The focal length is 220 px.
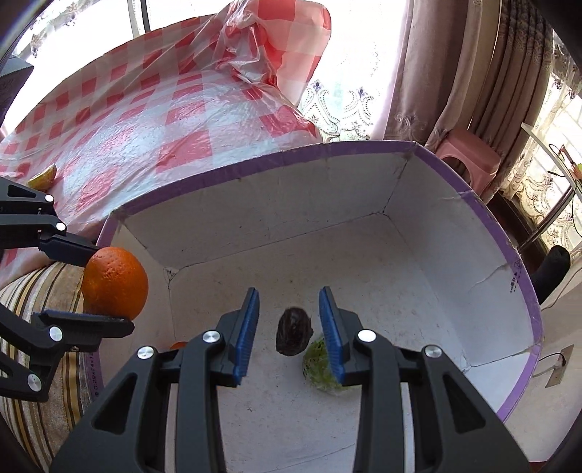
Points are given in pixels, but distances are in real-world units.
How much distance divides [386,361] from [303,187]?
170 mm

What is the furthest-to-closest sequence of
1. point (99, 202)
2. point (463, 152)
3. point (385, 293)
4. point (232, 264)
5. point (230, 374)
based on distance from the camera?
point (463, 152)
point (232, 264)
point (385, 293)
point (99, 202)
point (230, 374)

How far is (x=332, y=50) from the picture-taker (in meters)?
0.649

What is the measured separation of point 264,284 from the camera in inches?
9.13

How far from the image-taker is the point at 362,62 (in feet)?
2.257

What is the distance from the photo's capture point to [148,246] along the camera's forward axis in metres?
0.187

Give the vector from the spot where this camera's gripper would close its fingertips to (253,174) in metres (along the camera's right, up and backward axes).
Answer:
(-0.031, 0.089, -0.046)

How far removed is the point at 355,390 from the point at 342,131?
1.098 metres

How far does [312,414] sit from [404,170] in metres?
0.267

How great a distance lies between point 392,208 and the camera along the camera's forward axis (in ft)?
0.873

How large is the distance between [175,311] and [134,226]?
103mm

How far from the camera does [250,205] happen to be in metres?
0.201

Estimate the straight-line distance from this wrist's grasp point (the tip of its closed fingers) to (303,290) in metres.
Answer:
0.101

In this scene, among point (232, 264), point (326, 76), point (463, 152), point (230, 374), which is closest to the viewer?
point (230, 374)

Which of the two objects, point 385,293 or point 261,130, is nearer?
point 261,130

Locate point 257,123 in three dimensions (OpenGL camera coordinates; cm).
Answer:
(-3.4, 12.1, -21.0)

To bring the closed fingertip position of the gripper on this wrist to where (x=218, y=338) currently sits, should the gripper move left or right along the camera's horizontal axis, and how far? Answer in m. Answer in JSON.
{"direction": "left", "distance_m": 0.028}

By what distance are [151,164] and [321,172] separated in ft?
0.542

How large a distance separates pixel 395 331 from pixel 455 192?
153mm

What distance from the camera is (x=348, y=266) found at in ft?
0.796

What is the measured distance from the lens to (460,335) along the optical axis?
0.602 feet

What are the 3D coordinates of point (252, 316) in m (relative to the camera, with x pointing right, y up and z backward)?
(-0.018, -0.036, -0.100)

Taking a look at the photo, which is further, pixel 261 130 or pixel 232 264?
pixel 232 264

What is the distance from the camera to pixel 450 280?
19.9 cm

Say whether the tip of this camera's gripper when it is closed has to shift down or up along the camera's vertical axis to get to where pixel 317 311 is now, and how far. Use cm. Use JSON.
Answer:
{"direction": "down", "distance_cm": 3.5}

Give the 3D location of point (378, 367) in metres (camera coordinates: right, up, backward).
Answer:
(0.029, -0.042, -0.060)

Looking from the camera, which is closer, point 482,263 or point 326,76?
point 482,263
